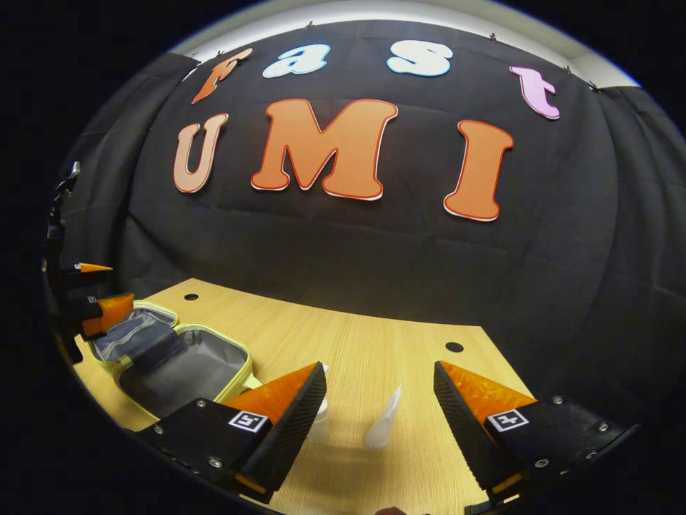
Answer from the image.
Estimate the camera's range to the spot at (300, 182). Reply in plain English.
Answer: The camera sees the spot at (300, 182) at a depth of 21.5 inches.
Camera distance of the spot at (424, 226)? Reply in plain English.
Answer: The distance between the lens and the spot at (424, 226) is 21.0 inches.
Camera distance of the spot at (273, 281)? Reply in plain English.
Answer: In this image, the depth of the spot at (273, 281) is roughly 26.5 inches.
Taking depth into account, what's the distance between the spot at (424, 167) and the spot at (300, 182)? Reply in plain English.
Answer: The distance from the spot at (424, 167) to the spot at (300, 182) is 12.0 inches.
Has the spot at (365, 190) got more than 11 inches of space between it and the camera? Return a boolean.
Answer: true
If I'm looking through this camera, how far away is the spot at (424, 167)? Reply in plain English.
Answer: The range from the camera to the spot at (424, 167) is 19.0 inches.
